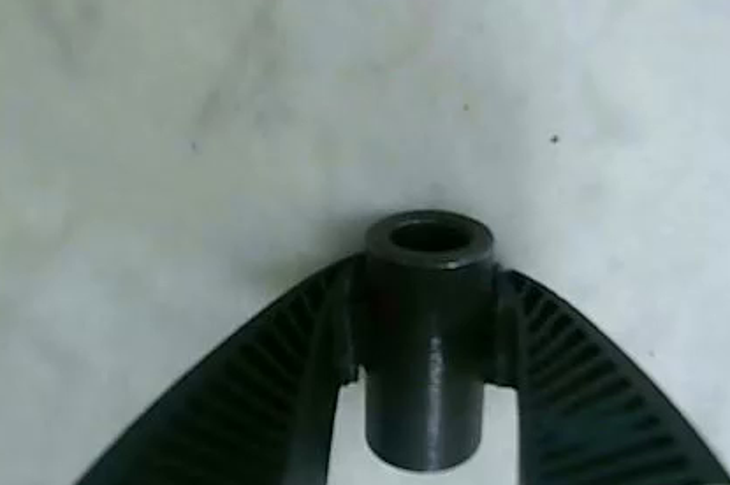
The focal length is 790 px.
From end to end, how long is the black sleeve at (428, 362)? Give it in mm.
38
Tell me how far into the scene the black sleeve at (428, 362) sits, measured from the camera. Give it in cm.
11.0
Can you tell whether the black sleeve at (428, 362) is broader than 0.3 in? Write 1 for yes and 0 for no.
1
